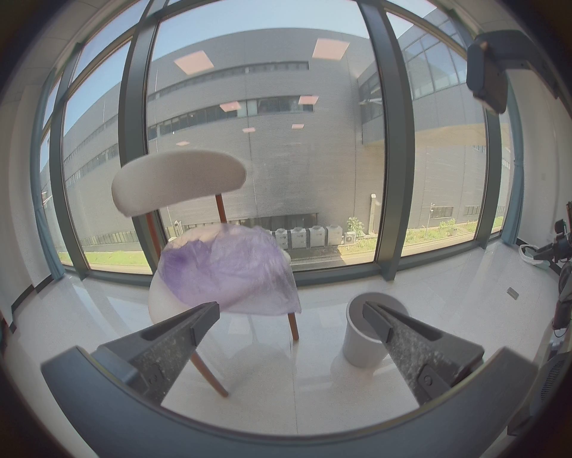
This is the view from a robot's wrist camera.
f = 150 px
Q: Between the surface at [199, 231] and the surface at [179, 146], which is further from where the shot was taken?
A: the surface at [179, 146]
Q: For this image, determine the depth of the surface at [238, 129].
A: ~712 mm
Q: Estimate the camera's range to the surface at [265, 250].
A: ~429 mm
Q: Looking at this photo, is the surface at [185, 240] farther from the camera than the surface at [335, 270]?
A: no
